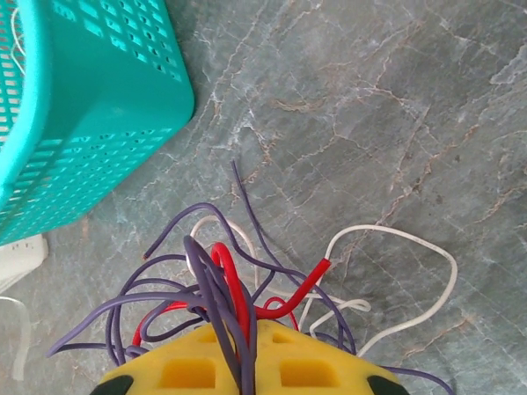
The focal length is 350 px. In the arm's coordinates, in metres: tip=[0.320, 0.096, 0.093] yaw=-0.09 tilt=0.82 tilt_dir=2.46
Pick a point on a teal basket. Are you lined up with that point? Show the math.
Teal basket: pixel (54, 136)
Going straight down, the gripper lands at: (367, 284)
Gap right in the picture ≈ -0.098 m
Gap up in the picture ≈ 0.064 m
Picture right, in the arm's axes = (cos(yaw), sin(yaw)) = (cos(-0.09), sin(-0.09)) = (0.996, -0.090)
Picture up, in the arm's axes = (-sin(yaw), cos(yaw)) = (0.090, 0.996)
Move = gap right × picture right + gap up × picture up = -0.098 × (0.996, -0.090) + 0.064 × (0.090, 0.996) = (-0.092, 0.073) m
Goal = tip + move = (0.320, 0.096) + (-0.092, 0.073) = (0.228, 0.169) m
Length of the move = √((-0.092)² + 0.073²) = 0.117 m
Lined up (within 0.02 m)? 0.117 ≥ 0.02, so no
